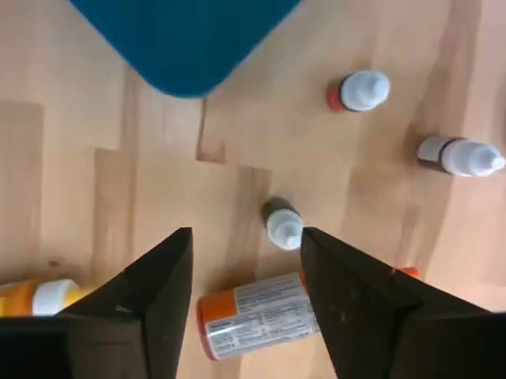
To land on the yellow bottle near x=30, y=298, should the small bottle near x=463, y=157 move up or down on screen? Answer: down
Left or right: which lateral move takes the gripper toward the yellow bottle near x=30, y=298? Answer: left
Which horizontal side of the robot's hand does the small bottle near x=463, y=157 occupy in the photo? Answer: right
With a forward move of 4 centimeters, do the fingertips end up short of where they'd be level with the small bottle near x=463, y=157? Answer yes or no. Answer: Yes.
